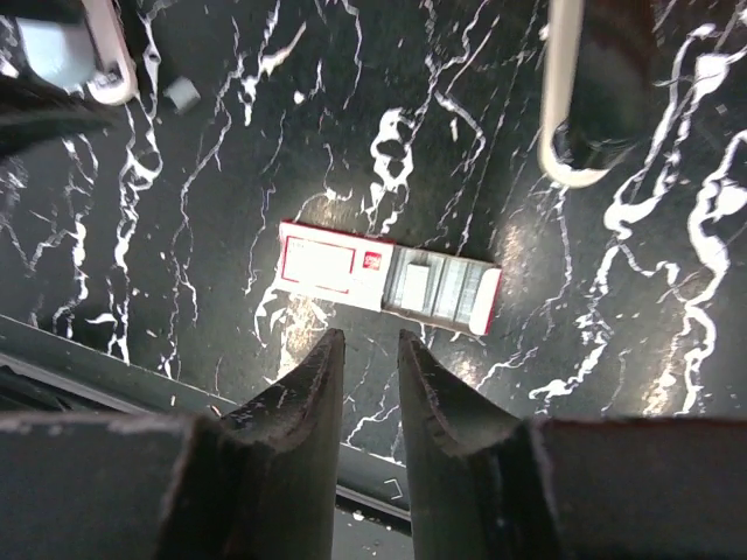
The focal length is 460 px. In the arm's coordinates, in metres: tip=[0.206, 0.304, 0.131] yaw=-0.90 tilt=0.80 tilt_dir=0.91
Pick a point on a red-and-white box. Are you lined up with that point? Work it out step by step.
Red-and-white box: pixel (391, 279)
Going straight down, the gripper lands at: (423, 298)
Offset right in the picture ≈ -0.018 m
Offset up in the picture ≈ 0.011 m
Picture right, in the arm's axes = (cos(yaw), sin(yaw)) = (cos(-0.90), sin(-0.90)) = (0.622, -0.783)
Picture up, in the arm's axes = (-sin(yaw), cos(yaw)) = (0.783, 0.622)
Move = offset right * picture right + offset up * picture up = -0.018 * (0.622, -0.783) + 0.011 * (0.783, 0.622) = (-0.003, 0.021) m
Goal = tip + move = (0.206, 0.304) + (-0.003, 0.021) = (0.203, 0.325) m
Length of the move = sqrt((-0.003)^2 + 0.021^2) = 0.021 m
Lined up (within 0.02 m)? 0.021 >= 0.02, so no
